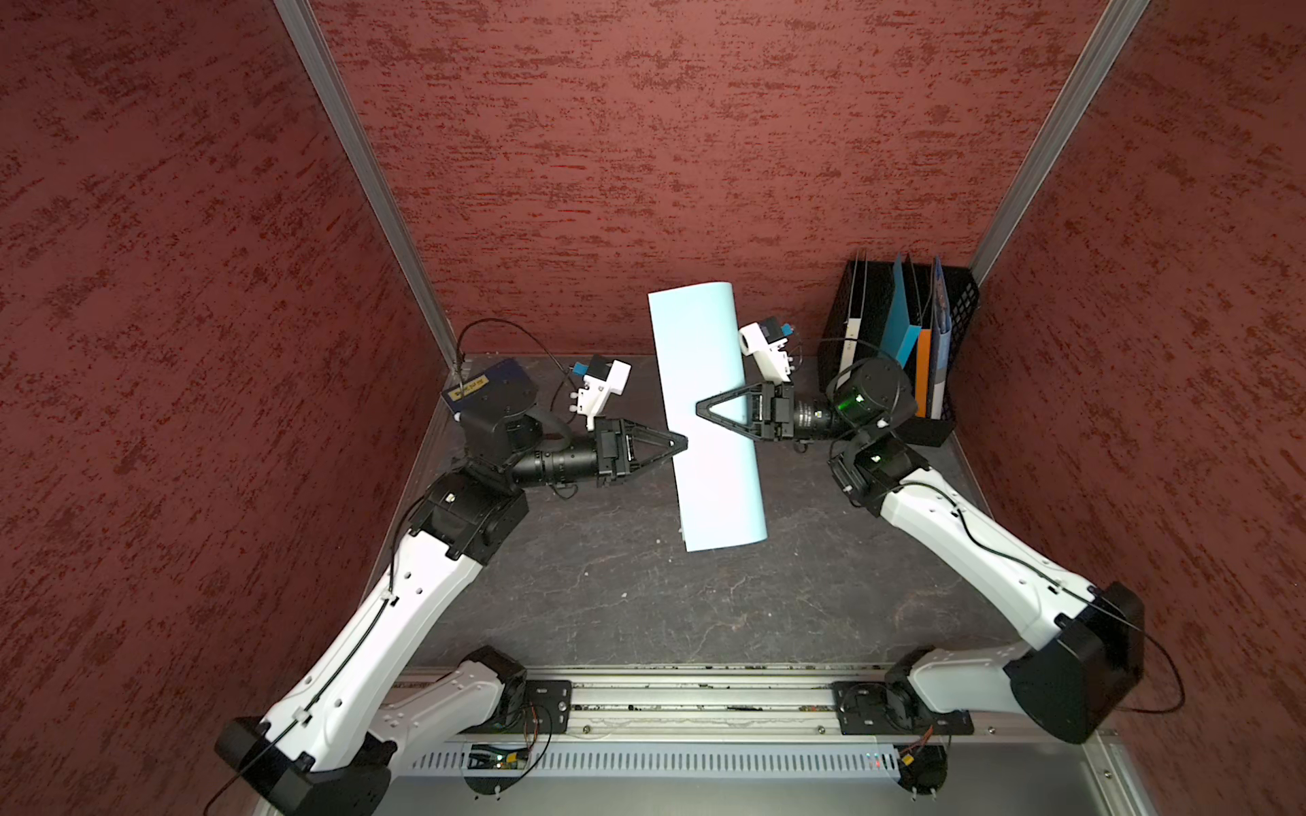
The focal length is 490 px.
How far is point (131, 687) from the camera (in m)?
0.517
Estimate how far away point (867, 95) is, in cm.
80.0
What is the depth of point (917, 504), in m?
0.509
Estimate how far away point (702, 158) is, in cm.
87.8
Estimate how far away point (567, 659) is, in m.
0.801
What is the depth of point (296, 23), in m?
0.716
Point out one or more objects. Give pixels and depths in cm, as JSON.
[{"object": "blue patterned book", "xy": [940, 332], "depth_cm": 86.7}, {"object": "dark blue box", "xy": [502, 394], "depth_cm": 46.6}, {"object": "aluminium front rail", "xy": [621, 725], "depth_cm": 74.3}, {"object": "orange book", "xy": [922, 374], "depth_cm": 93.7}]
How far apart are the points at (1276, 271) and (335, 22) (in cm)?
126.2
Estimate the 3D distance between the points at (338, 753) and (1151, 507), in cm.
98.5
